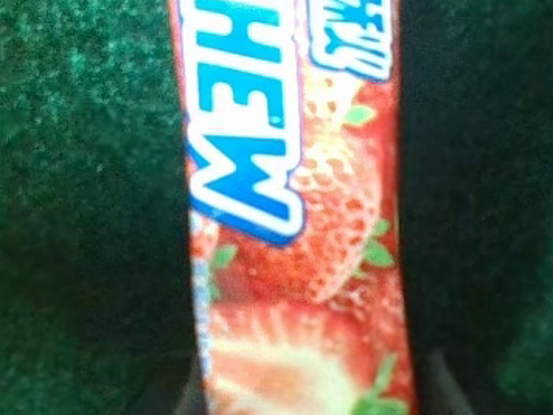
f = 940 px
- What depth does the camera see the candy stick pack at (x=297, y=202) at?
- 4.3 in
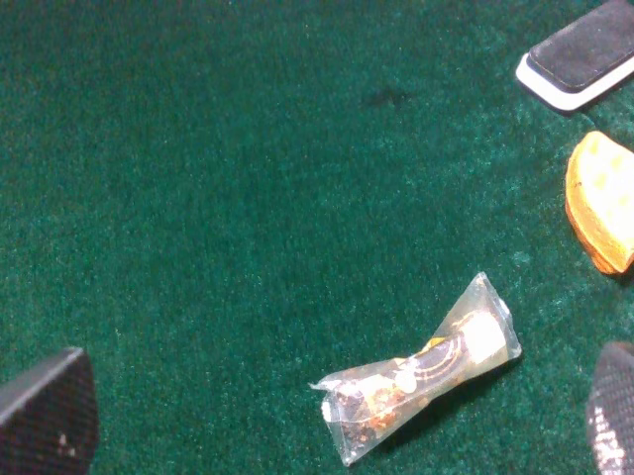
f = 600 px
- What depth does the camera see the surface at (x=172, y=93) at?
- 19.9 in
